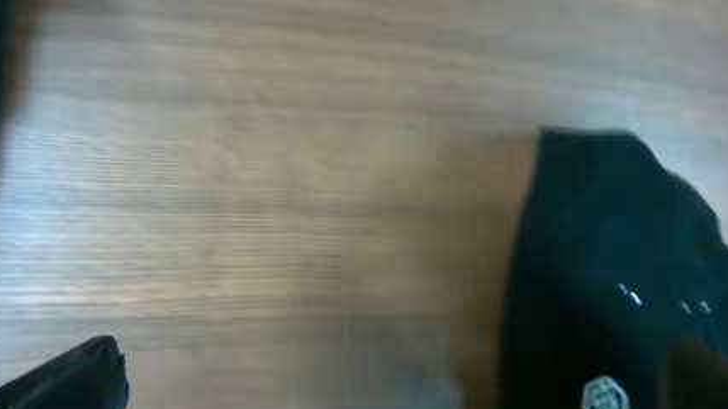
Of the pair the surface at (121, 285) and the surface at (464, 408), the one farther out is the surface at (464, 408).
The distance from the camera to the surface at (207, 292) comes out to 11.0 in.
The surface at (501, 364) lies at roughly 12.8 in from the camera.
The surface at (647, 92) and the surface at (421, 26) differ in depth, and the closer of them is the surface at (421, 26).
